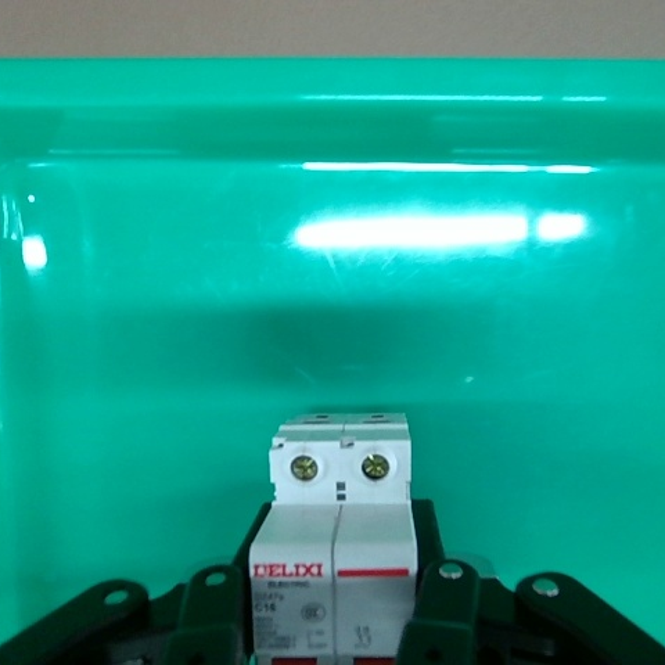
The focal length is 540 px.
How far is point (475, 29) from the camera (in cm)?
18.4
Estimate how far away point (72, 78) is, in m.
0.156
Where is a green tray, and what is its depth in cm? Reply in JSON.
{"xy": [554, 262], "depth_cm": 19.0}
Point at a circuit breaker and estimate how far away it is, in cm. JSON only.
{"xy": [333, 554], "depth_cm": 11.8}
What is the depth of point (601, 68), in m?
0.154
